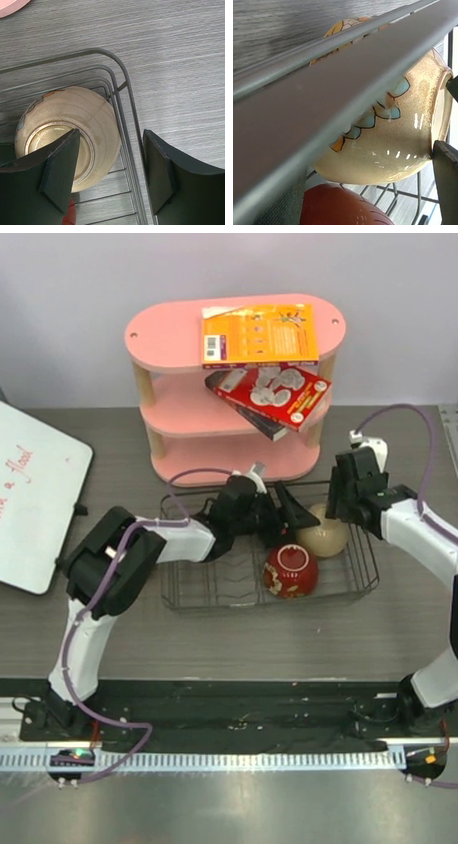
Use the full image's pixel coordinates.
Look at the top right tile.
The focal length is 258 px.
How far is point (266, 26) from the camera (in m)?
0.142
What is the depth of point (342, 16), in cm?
20.0
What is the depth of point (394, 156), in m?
0.132
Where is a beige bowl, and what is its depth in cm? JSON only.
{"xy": [392, 137], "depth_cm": 12.8}
